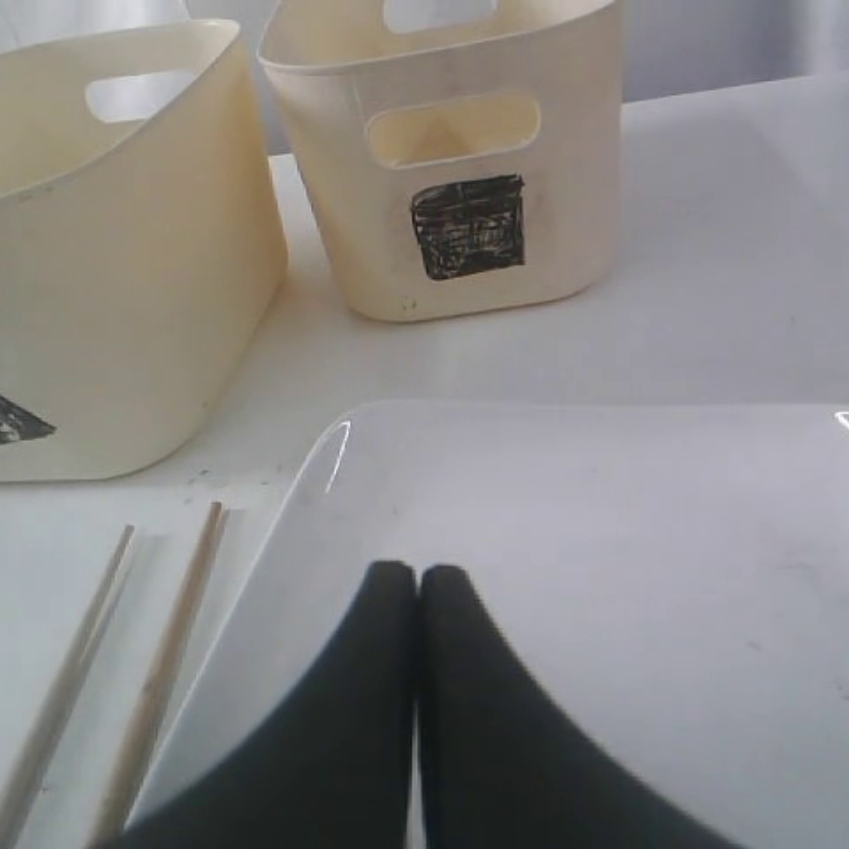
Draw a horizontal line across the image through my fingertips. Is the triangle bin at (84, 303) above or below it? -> In the image, the triangle bin at (84, 303) is above the fingertips.
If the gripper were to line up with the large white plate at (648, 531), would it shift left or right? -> With respect to the fingers, the large white plate at (648, 531) is located on the right.
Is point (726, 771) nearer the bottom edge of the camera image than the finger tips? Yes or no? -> Yes.
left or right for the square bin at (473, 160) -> In the photo, the square bin at (473, 160) is found to the right of the gripper.
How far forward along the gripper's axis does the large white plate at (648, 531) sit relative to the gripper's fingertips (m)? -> Projected onto the approach axis, the distance from the fingertips to the large white plate at (648, 531) comes to 0.18 m.
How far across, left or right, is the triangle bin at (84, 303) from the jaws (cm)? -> Compared with the fingertips, the triangle bin at (84, 303) sits off to the side by 13 cm left.
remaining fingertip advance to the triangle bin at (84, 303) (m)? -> The triangle bin at (84, 303) lies ahead of the gripper tips, along the gripper axis, by 0.25 m.
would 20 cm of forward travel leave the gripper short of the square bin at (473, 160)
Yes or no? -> Yes.
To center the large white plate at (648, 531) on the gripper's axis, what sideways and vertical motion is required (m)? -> The sideways and vertical offset from the gripper's axis to the large white plate at (648, 531) is 0.09 m right and 0.09 m down.
